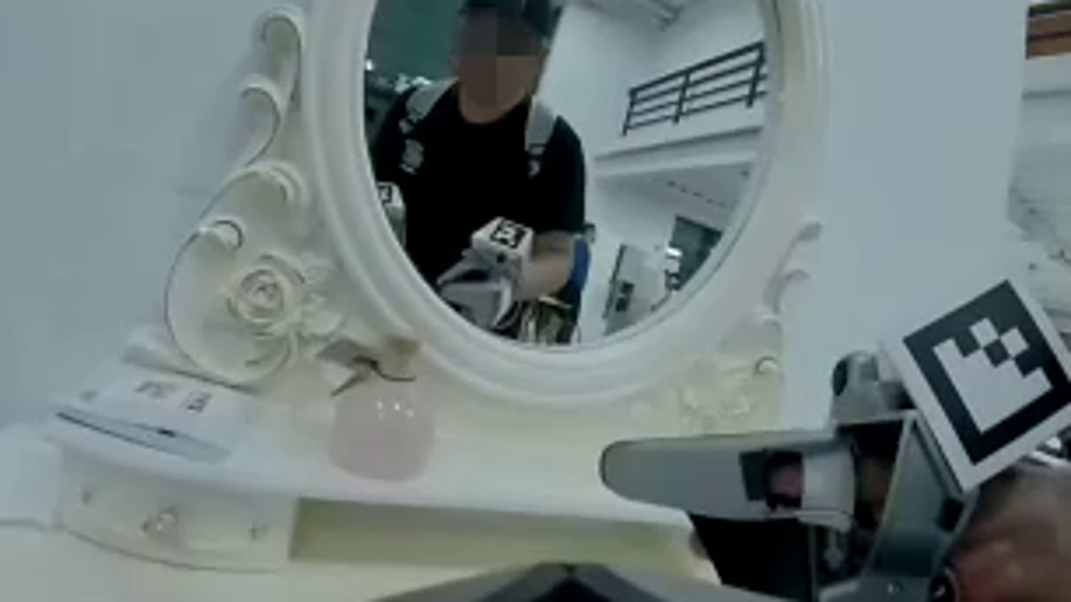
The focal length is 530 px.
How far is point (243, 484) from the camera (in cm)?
31.3
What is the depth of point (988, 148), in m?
0.806
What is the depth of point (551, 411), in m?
0.519
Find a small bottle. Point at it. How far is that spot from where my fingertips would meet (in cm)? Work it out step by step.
Where the fingertips would meet: at (595, 542), depth: about 11.0 cm
Small bottle: at (386, 418), depth: about 37.1 cm
Forward = object depth - fingertip depth = 37.1 - 11.0 = 26.1 cm
Right of the fingertips: about -13.4 cm
Down from the fingertips: about 3.3 cm
Total distance = sqrt(forward^2 + right^2 + down^2) = sqrt(26.1^2 + (-13.4)^2 + 3.3^2) = 29.5 cm
